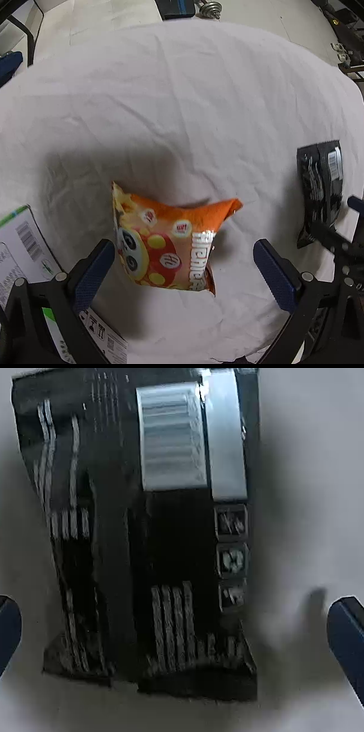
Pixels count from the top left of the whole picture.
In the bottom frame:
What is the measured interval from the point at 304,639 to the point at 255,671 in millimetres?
22

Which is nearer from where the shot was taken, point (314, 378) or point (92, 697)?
point (314, 378)

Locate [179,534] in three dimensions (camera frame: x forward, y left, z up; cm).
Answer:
(10.5, 0.1, 0.4)

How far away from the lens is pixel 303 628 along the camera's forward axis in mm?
130

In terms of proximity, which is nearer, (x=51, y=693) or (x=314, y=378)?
(x=314, y=378)

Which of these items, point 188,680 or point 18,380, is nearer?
point 18,380

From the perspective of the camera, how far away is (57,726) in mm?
162

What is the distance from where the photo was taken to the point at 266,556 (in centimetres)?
12.1

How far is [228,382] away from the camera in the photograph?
0.093 m

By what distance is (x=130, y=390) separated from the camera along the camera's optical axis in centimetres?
9.4

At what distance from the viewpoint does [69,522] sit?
108 millimetres

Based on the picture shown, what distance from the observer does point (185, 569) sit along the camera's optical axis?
0.356 feet

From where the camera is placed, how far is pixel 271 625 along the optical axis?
0.130 metres

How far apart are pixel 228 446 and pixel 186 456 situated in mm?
12

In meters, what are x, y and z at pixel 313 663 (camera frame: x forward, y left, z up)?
(0.136, -0.051, -0.046)

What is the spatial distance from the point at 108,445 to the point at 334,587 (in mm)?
90

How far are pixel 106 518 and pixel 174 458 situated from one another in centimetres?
2.6
